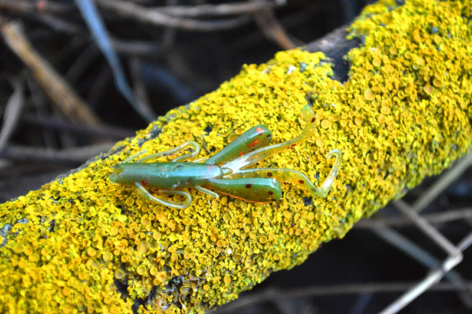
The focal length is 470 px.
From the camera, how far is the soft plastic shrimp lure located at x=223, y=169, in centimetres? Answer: 12.4 centimetres
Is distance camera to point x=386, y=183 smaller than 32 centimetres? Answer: yes
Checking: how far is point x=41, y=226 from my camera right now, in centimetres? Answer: 10.9 centimetres
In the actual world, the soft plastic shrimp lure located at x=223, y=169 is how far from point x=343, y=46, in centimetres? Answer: 5.4 centimetres
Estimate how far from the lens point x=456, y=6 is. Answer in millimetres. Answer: 143 millimetres
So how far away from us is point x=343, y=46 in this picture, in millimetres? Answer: 141 millimetres
